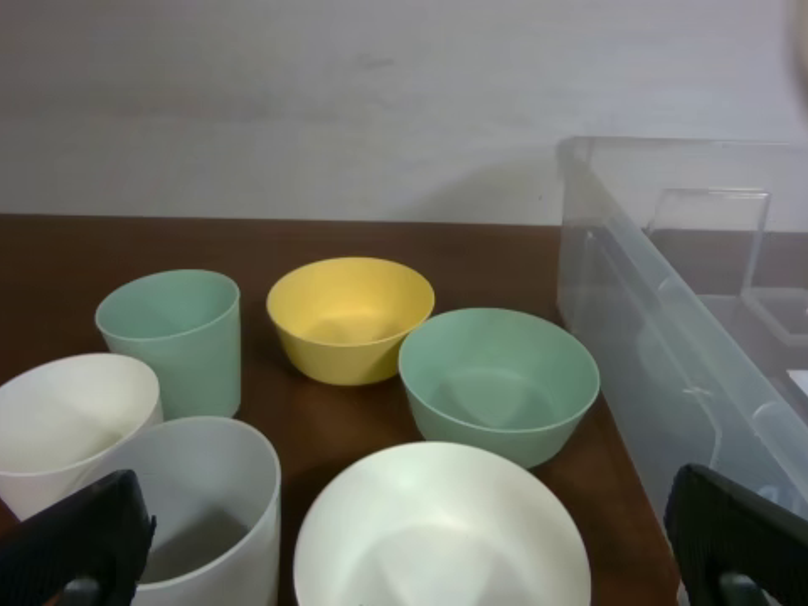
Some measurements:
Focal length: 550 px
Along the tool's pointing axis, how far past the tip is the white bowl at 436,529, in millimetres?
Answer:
126 millimetres
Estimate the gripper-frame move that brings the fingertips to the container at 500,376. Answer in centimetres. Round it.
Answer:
right 6 centimetres, down 14 centimetres, forward 26 centimetres
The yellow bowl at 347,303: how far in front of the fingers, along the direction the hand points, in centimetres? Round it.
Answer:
33 centimetres
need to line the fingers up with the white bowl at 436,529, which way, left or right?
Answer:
right
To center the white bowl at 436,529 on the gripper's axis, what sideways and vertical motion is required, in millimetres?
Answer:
right 12 millimetres, down 150 millimetres
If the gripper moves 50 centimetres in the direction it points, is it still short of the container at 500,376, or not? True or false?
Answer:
false
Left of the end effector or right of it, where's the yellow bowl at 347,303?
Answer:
left
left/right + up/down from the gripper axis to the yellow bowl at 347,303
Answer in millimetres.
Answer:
left 55 millimetres, down 124 millimetres
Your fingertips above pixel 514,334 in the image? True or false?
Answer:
false
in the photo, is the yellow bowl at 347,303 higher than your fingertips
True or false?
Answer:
true
